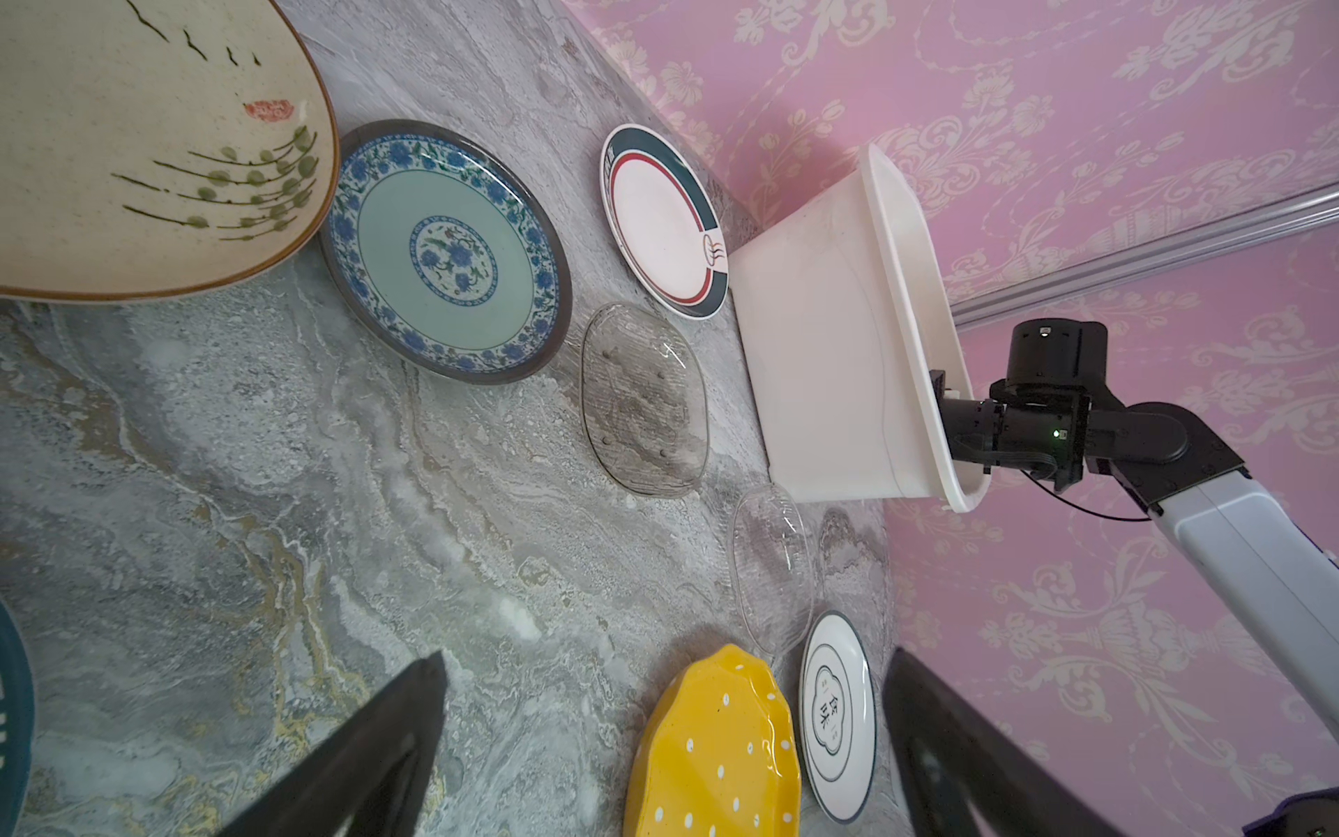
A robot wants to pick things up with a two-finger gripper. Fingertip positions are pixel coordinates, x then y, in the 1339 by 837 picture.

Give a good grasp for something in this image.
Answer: [[600, 284], [619, 356]]

